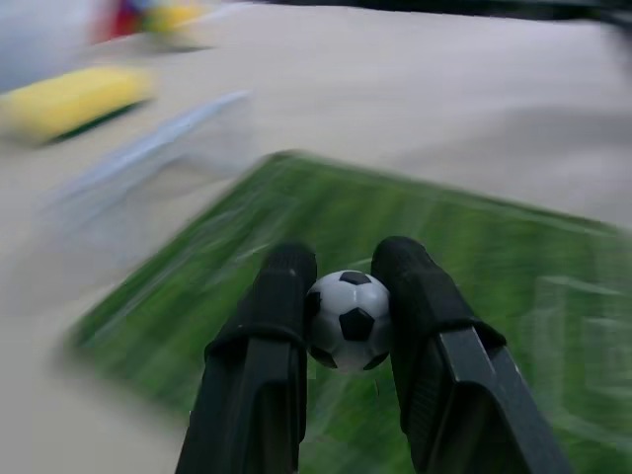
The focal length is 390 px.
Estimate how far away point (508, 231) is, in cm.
22.8
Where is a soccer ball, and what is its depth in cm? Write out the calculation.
Location: (348, 320)
Opposite edges: (345, 270), (351, 370)
Size in the image = sqrt((351 - 345)^2 + (370 - 270)^2) = 100 px
True size: about 2.1 cm
Depth = focal length * true size / size in the image = 390 * 2.1 / 100 = 8.2 cm
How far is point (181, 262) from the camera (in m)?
0.221
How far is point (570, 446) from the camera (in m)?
0.133
